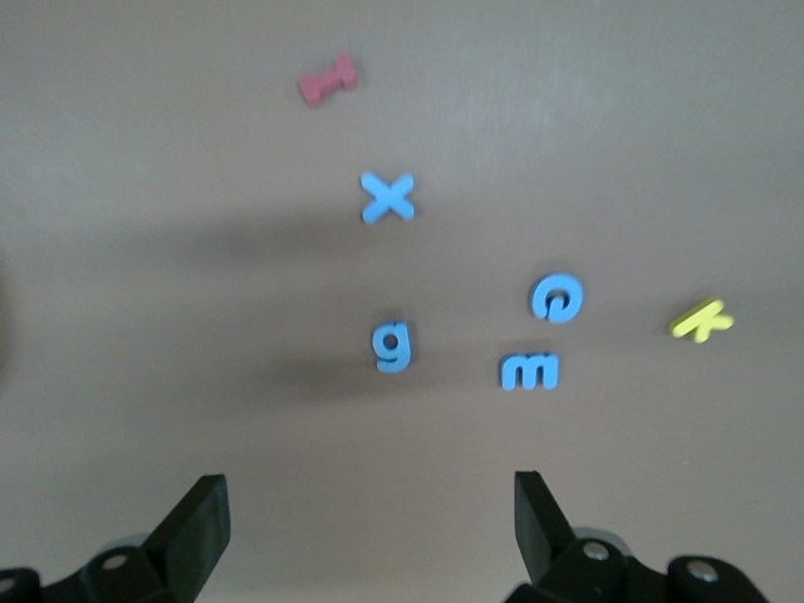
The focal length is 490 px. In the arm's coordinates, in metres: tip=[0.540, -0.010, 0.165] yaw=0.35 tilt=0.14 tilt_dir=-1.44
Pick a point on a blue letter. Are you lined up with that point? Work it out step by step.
Blue letter: at (392, 339)
Where the gripper would land: (392, 335)
Offset right in the image ≈ 0.000 m
Offset up in the image ≈ -0.004 m
Image right, in the arm's axes = (cos(yaw), sin(yaw)) = (cos(0.35), sin(0.35)) = (0.939, 0.343)
Image up, in the arm's axes = (-sin(yaw), cos(yaw)) = (-0.343, 0.939)
Move = offset right · image right + offset up · image up = 0.000 · (0.939, 0.343) + (-0.004) · (-0.343, 0.939) = (0.001, -0.004) m
Goal = tip + move = (0.540, -0.010) + (0.001, -0.004) = (0.541, -0.014) m
Distance to move = √(0.001² + (-0.004)²) = 0.004 m
Lined up (within 0.02 m)? 0.004 < 0.02, so yes
